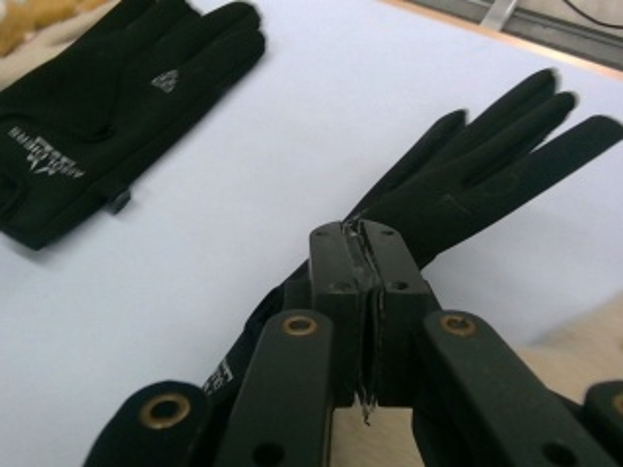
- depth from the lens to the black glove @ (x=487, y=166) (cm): 16.0
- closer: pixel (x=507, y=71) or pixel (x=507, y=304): pixel (x=507, y=304)
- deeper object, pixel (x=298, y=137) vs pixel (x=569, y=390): pixel (x=298, y=137)
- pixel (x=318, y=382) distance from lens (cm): 5.9
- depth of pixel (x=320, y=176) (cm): 23.8
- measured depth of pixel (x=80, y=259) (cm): 20.9
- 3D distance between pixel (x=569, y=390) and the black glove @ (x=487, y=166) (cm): 9.2
